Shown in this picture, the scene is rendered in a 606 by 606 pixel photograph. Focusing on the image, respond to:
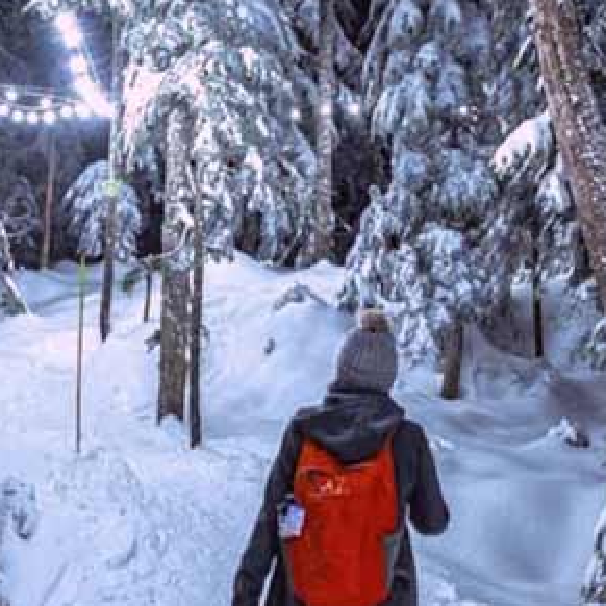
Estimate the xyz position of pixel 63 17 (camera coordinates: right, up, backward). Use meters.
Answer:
(-2.98, 3.54, -12.11)

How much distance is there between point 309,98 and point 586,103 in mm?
14467

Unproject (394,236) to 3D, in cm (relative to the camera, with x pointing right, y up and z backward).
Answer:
(164, 117, -1688)

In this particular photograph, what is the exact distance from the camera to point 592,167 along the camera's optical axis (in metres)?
7.93

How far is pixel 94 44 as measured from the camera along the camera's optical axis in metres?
27.2

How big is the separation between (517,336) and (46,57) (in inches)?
783

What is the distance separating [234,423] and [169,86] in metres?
5.55

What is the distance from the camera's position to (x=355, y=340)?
12.0 feet

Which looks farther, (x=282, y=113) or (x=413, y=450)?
(x=282, y=113)

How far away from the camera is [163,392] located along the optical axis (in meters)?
14.9

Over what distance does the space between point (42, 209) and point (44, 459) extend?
26.6 metres

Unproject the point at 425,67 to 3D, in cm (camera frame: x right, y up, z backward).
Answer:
(212, 402, -1650)

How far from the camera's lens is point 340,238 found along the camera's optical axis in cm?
3265

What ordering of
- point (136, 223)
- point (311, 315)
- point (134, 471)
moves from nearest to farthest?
point (134, 471) < point (311, 315) < point (136, 223)

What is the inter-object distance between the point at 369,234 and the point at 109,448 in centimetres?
686

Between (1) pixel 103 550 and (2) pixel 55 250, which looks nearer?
(1) pixel 103 550

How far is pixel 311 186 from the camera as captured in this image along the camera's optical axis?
20.2 m

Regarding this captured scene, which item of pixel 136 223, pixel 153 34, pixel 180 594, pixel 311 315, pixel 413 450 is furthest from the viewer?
pixel 136 223

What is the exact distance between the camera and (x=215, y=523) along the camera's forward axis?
9511 mm

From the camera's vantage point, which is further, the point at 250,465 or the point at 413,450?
the point at 250,465

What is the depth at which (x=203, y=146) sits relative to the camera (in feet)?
47.3

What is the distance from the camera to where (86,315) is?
26373 mm

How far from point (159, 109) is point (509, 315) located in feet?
29.3
